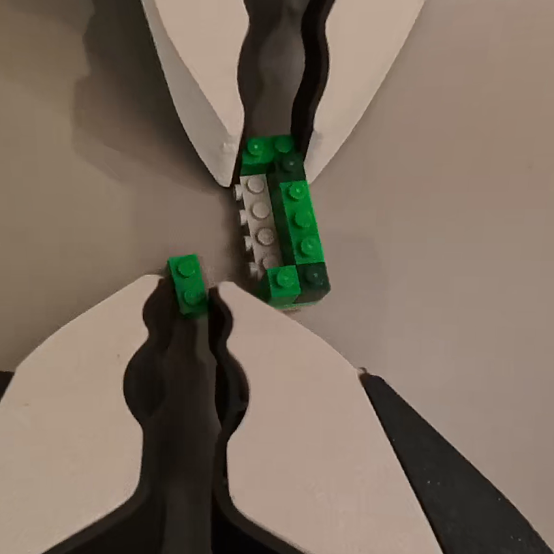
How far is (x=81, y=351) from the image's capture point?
0.093 meters

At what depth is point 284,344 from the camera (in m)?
0.103

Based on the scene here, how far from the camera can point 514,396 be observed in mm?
172

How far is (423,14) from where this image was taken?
20.5cm

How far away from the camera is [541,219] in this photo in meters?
0.194

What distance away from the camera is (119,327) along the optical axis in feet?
0.331

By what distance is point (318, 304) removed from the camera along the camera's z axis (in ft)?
0.528

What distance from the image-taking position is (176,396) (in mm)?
139

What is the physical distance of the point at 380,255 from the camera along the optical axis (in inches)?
6.77
